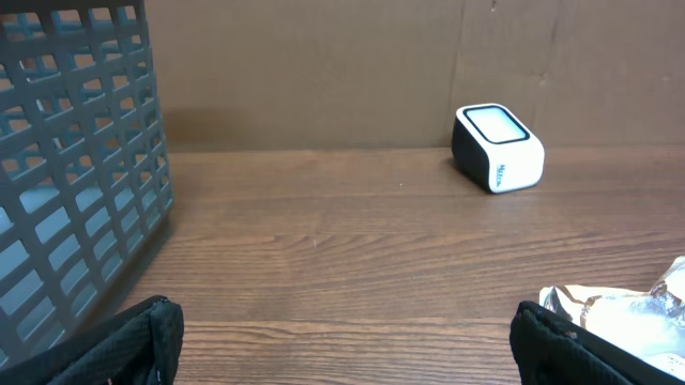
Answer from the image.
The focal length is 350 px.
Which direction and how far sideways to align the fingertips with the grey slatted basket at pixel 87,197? Left 0.194 m.
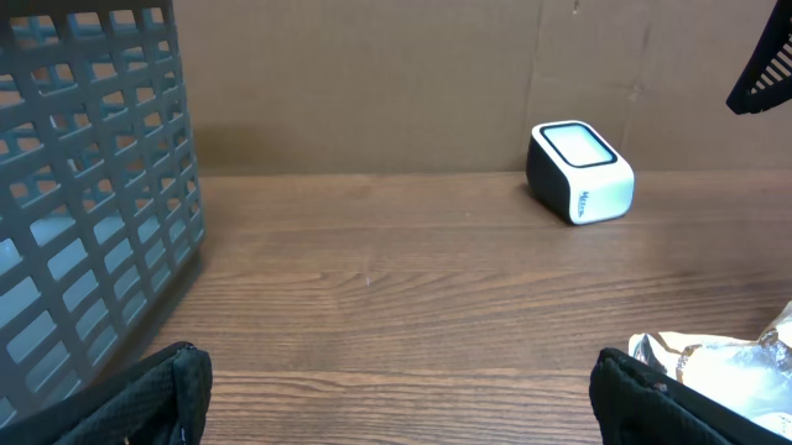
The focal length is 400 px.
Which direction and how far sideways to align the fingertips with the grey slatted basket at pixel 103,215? Left 0.186 m.
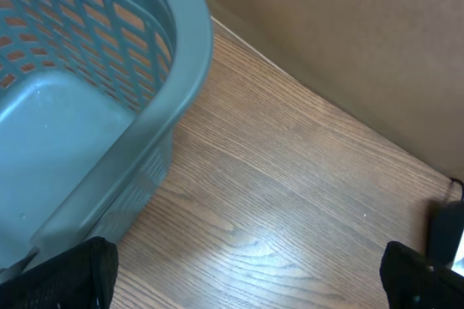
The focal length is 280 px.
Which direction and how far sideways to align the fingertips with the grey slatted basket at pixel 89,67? Left 0.190 m.
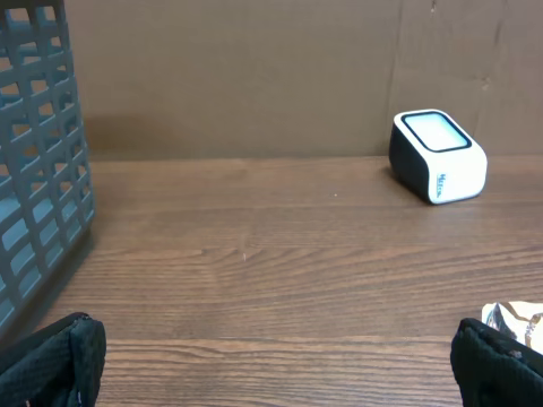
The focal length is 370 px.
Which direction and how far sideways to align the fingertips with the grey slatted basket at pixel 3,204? Left 0.194 m.
